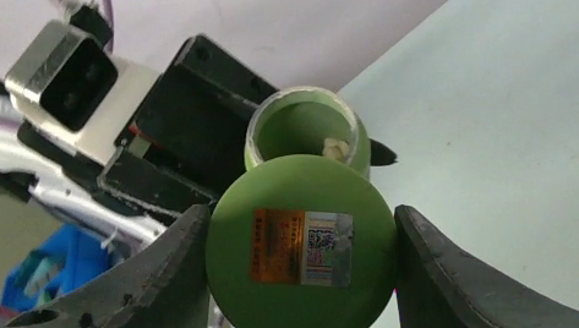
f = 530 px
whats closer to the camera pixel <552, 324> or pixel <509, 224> Should be pixel <552, 324>.
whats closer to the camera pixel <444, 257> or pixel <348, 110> Should be pixel <444, 257>.
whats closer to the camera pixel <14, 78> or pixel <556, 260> Should be pixel <14, 78>.
